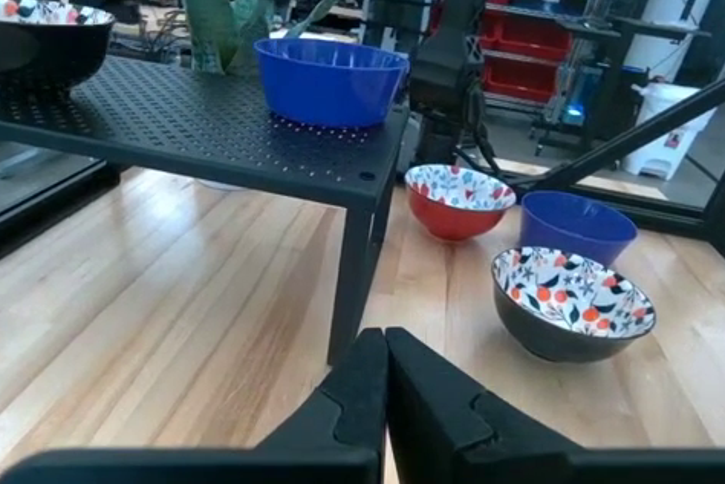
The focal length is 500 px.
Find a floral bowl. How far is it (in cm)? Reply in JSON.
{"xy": [23, 43], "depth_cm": 29.6}
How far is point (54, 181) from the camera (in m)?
0.507
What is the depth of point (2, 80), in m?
0.312
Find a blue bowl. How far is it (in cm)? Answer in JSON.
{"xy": [332, 80], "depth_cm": 34.3}
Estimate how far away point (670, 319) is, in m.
0.459
